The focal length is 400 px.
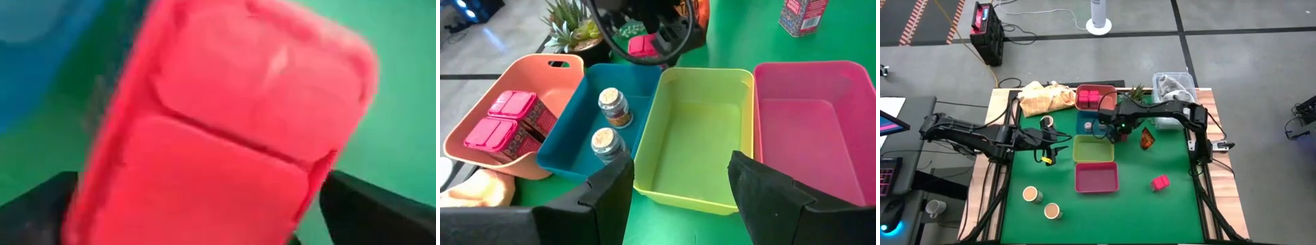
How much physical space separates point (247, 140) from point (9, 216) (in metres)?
0.05

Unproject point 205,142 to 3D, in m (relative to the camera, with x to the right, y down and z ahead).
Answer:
(-0.002, 0.004, 0.070)

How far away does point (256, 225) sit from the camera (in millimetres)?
78

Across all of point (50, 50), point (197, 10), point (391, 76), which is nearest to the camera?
point (197, 10)

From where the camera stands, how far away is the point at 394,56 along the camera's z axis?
166mm

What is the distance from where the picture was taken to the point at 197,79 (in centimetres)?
6.5

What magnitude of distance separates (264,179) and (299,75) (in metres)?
0.02

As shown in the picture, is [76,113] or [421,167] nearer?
[76,113]

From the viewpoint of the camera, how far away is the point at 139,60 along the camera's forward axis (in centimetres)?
6.3

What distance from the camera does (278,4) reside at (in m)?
0.07

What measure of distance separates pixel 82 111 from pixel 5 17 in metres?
0.04

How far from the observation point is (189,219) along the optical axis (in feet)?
0.24

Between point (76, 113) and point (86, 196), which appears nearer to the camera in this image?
point (86, 196)

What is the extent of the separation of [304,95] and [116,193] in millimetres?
37

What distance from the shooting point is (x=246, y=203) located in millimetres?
76

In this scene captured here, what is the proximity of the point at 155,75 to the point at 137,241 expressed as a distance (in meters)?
0.03

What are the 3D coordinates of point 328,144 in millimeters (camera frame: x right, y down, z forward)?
(20, 4, 75)

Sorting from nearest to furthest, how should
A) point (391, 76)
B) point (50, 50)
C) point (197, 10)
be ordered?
point (197, 10) → point (50, 50) → point (391, 76)

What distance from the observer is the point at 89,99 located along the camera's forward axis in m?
0.14

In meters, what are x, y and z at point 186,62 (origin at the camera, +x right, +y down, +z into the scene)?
(-0.005, -0.010, 0.064)

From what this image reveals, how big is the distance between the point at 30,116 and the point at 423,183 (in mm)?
172

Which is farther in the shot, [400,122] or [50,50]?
[400,122]

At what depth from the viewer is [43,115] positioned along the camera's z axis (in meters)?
0.14
